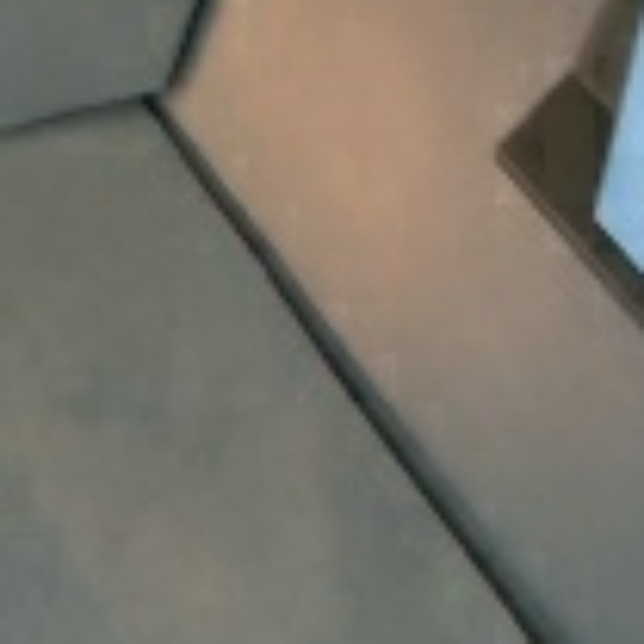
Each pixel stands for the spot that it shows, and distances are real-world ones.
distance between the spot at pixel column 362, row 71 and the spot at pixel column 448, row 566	162 millimetres.
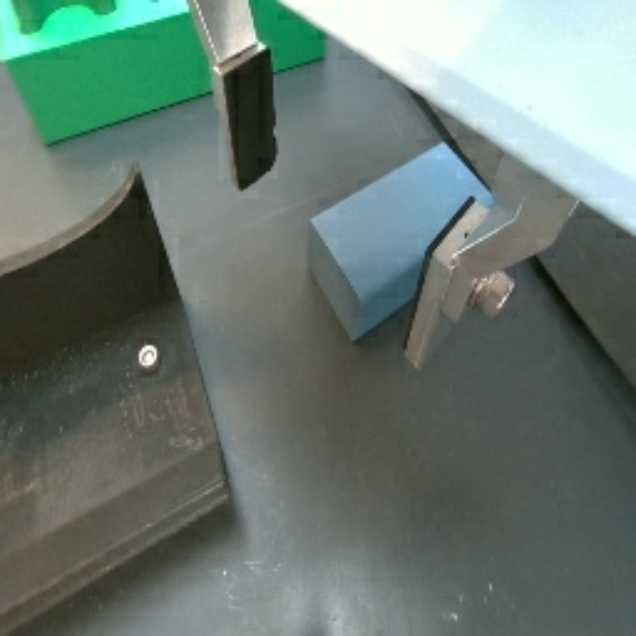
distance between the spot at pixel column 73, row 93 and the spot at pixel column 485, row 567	332 millimetres.
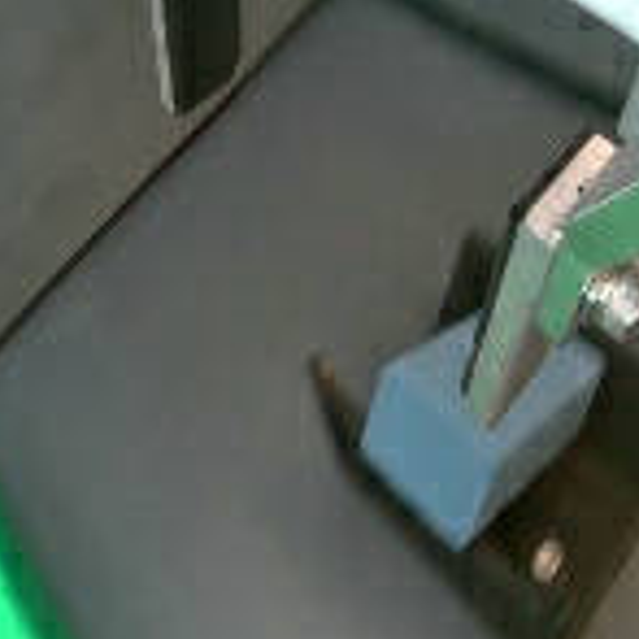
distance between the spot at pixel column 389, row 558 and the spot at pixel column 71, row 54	306 millimetres.
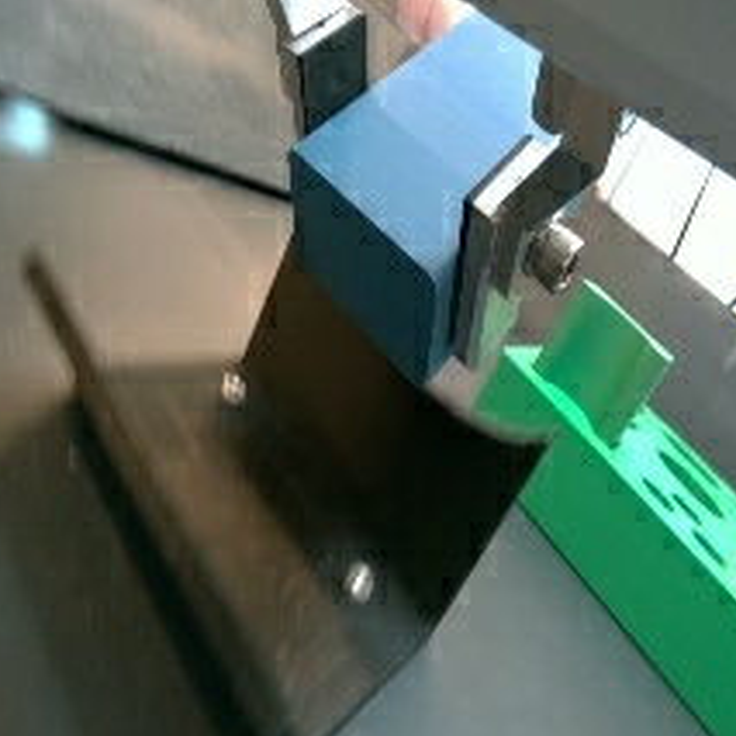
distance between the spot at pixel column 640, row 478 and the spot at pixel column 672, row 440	176 millimetres.
